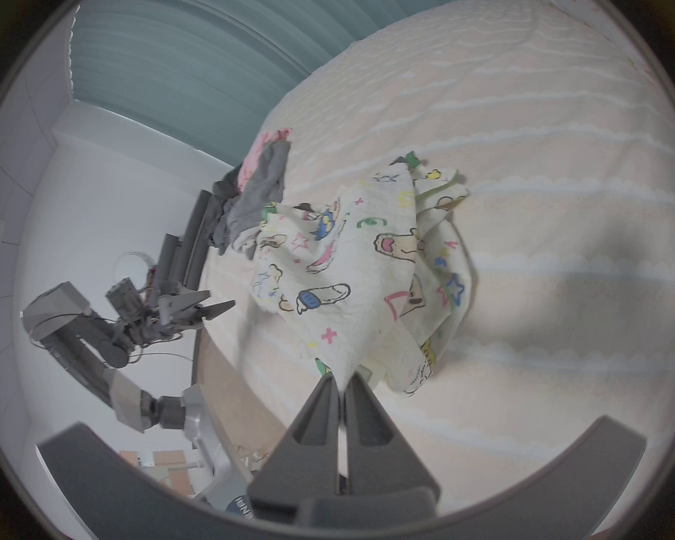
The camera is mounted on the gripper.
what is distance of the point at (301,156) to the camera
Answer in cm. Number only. 44.6
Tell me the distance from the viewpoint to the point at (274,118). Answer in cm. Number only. 91.2
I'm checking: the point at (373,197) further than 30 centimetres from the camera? no
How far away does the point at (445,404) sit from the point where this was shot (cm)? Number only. 13.0
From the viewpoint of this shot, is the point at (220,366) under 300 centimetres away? yes
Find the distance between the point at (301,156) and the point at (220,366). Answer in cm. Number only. 192.6
